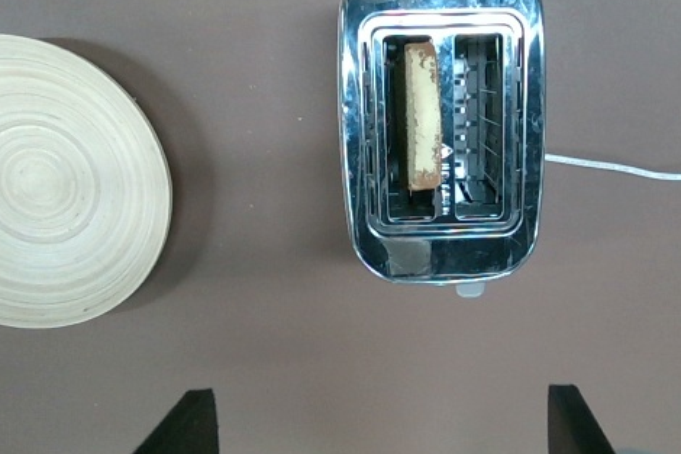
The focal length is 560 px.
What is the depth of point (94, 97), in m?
0.554
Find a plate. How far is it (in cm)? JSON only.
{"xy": [61, 171], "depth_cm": 57.4}
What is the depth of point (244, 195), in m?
0.610
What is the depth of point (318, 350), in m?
0.648
